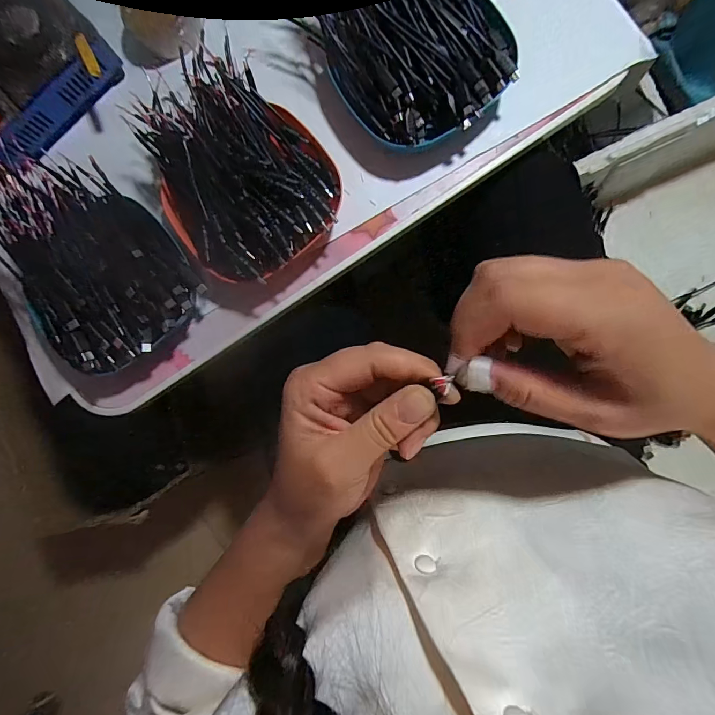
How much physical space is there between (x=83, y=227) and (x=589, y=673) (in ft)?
1.421

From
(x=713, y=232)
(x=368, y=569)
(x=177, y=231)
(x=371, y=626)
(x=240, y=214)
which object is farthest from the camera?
(x=713, y=232)

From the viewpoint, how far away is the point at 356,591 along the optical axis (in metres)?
0.217

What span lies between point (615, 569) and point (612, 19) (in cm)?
42.0

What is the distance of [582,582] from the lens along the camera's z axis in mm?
189

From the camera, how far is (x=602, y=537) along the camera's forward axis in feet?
0.660

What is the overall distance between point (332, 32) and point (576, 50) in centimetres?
20.6

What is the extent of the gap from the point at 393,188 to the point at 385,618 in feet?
1.044

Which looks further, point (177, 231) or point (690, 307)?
point (690, 307)

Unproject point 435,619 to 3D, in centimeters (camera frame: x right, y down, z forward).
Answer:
(3.5, 11.8, 18.5)

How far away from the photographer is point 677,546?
0.186 m

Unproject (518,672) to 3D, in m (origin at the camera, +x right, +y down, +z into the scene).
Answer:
(0.066, 0.129, 0.167)

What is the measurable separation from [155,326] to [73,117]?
218 millimetres

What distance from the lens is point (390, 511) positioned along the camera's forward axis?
9.73 inches

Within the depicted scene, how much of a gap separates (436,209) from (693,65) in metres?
0.607

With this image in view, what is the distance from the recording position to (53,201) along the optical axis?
33.6 cm

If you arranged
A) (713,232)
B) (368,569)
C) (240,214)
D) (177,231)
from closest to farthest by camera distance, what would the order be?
1. (368,569)
2. (240,214)
3. (177,231)
4. (713,232)

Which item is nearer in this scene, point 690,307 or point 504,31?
point 504,31

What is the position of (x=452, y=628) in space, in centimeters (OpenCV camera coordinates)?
(4.2, 12.0, 18.1)

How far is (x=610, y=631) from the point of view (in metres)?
0.170

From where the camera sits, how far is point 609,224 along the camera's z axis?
2.190 ft

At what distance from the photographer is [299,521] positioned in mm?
223
